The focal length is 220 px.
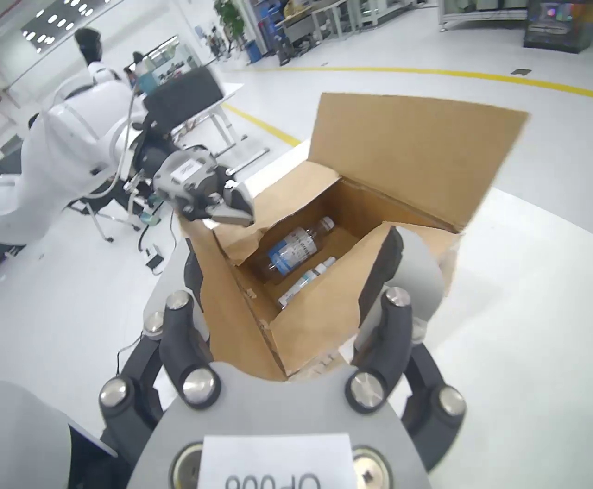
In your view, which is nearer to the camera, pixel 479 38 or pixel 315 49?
pixel 479 38

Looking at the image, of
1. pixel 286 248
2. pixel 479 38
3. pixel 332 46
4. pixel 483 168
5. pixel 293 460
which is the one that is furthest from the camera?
pixel 332 46

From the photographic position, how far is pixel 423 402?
67 mm

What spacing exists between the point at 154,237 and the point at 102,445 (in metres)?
1.82

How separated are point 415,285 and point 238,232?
12.37 inches

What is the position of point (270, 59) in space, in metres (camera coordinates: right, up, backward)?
(-0.412, 3.959, -4.797)

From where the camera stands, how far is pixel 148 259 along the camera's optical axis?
1.88m

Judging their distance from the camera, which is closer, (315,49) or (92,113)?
(92,113)

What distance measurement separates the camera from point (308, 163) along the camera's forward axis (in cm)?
42.3

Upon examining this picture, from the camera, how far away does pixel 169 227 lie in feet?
6.82

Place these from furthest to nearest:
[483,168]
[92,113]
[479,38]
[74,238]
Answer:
1. [74,238]
2. [479,38]
3. [92,113]
4. [483,168]

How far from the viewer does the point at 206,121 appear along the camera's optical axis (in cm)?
367.7

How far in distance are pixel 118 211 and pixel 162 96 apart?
3117 mm

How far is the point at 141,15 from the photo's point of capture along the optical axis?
454.9 cm

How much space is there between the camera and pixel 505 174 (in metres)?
1.09

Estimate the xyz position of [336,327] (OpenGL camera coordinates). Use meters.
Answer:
(0.048, -0.093, -0.223)

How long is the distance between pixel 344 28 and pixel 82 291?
562.5 cm

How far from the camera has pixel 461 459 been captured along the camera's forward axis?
209 mm

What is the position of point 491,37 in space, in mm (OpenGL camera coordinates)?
(2137, 2096, -2004)

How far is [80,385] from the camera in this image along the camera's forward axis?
1308 millimetres

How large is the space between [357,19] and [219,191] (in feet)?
17.10

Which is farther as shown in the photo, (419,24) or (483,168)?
(419,24)

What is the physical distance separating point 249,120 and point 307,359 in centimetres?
334.3
